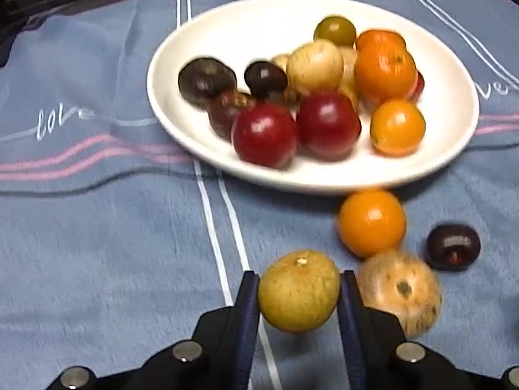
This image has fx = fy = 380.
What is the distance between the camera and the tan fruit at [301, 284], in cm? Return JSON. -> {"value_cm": 10.7}
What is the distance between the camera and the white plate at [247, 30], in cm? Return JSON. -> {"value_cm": 33.4}
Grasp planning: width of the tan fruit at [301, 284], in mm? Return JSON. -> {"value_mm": 25}
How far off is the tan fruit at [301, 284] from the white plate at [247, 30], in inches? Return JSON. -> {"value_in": 11.5}
